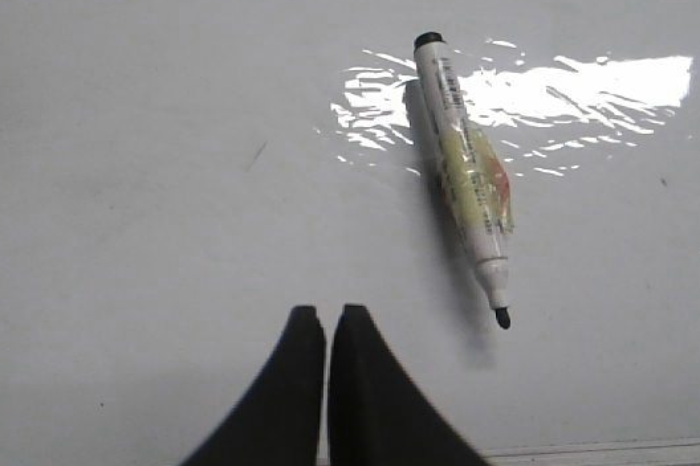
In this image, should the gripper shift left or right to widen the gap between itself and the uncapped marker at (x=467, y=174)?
Left.

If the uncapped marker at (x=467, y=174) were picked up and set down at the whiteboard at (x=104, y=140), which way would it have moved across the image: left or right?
Left.

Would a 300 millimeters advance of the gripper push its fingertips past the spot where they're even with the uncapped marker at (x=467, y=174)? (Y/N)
Y.

